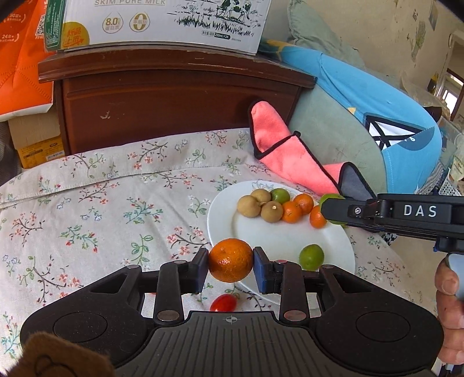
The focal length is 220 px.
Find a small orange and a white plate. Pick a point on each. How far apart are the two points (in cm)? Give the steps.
Small orange: pixel (292, 215), depth ≈ 27.8 cm
White plate: pixel (281, 240), depth ≈ 26.2 cm
Gap in the image plane ≈ 3.5 cm
Depth gap = 27.8 - 26.2 = 1.6 cm
Total distance = sqrt(gap in the image plane^2 + depth gap^2) = sqrt(3.5^2 + 1.6^2) = 3.8 cm
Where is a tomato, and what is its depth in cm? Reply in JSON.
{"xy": [226, 302], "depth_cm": 17.7}
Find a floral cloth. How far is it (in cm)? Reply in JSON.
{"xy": [78, 217], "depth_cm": 21.4}
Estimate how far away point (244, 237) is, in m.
0.25
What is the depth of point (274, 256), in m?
0.24
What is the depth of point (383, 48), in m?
0.88
